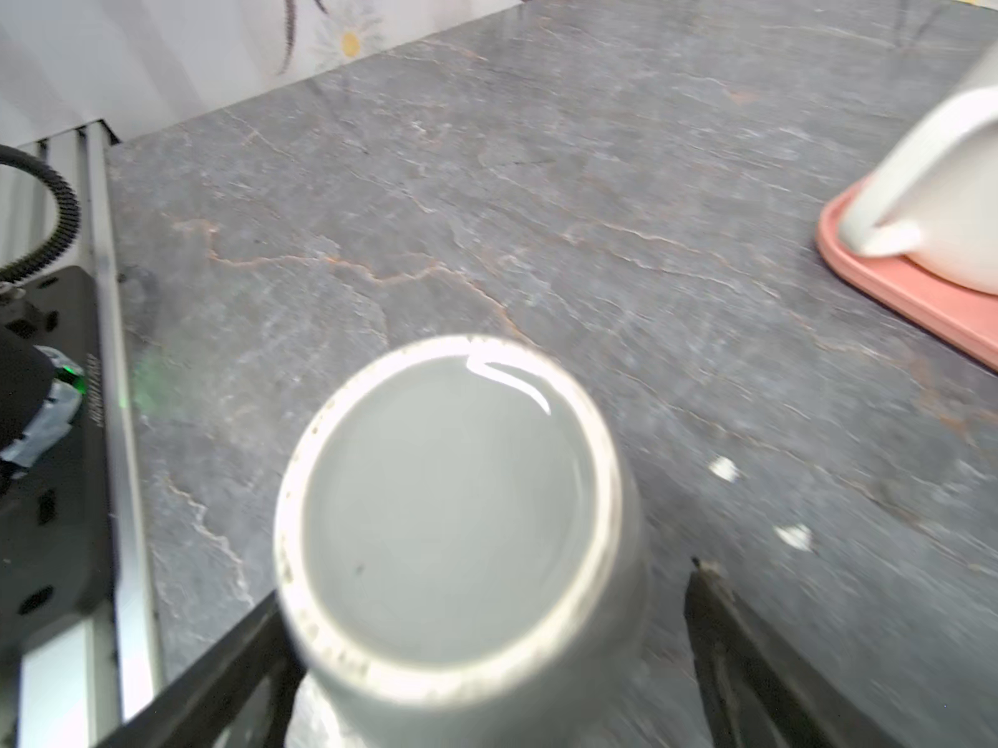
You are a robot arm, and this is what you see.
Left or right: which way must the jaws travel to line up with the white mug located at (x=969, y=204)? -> right
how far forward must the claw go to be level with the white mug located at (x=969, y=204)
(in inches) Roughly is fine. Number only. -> 5
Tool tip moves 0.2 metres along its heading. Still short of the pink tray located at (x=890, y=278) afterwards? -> no
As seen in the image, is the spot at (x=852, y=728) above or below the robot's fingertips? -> below
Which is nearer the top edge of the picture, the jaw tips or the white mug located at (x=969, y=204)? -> the white mug located at (x=969, y=204)
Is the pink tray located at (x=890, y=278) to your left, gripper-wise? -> no
